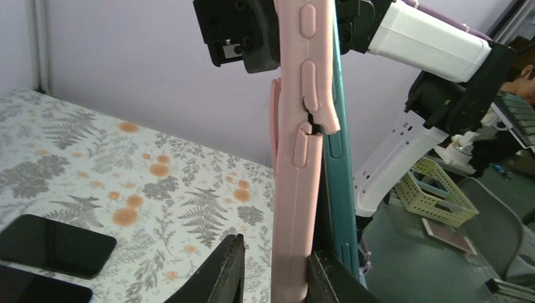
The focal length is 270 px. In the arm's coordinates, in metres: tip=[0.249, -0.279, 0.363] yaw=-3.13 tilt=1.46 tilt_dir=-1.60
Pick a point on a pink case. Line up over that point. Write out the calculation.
Pink case: pixel (301, 91)
Going straight down, the gripper lands at: (273, 249)
Gap right in the image ≈ -0.012 m, ignoring height (the point only appears right of the landing spot because of the viewpoint)
Gap up in the image ≈ 0.002 m
Image right, in the arm's axes = (cos(yaw), sin(yaw)) = (cos(-3.13), sin(-3.13)) = (-1.000, -0.012)
Image up, in the arm's axes = (-sin(yaw), cos(yaw)) = (0.012, -1.000)
Move = gap right × image right + gap up × image up = -0.012 × (-1.000, -0.012) + 0.002 × (0.012, -1.000) = (0.012, -0.002) m
New position = tip + move = (0.249, -0.279) + (0.012, -0.002) = (0.261, -0.281) m
Distance to move = √(0.012² + (-0.002)²) = 0.012 m
Lined up already (within 0.02 m)? 0.012 < 0.02, so yes
